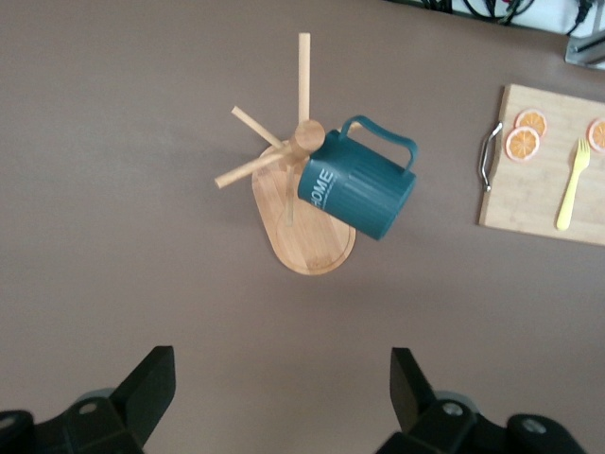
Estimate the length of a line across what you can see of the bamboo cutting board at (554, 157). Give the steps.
Real span ≈ 23.8 cm
Edge pixels: (541, 235), (566, 96)
Span in pixels = sqrt((566 - 541)^2 + (235 - 96)^2) = 141 px
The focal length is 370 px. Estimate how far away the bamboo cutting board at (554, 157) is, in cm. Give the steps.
Depth = focal length * real span / span in pixels = 370 * 23.8 / 141 = 62.5 cm
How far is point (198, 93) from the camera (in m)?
0.555
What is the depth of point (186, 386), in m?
0.599
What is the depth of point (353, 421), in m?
0.642
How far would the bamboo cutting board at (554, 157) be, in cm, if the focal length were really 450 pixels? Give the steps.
Depth = focal length * real span / span in pixels = 450 * 23.8 / 141 = 76.0 cm
